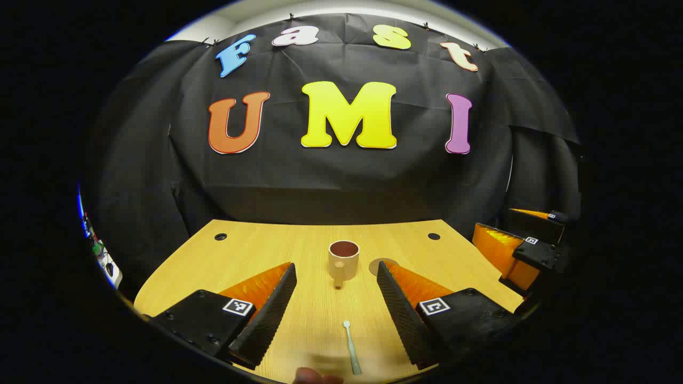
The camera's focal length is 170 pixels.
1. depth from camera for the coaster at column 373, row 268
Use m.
About 0.369 m.
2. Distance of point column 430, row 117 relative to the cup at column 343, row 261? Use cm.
About 70.0 cm.
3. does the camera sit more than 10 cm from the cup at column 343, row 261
Yes.
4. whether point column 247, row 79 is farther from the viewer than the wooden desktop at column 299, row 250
Yes.
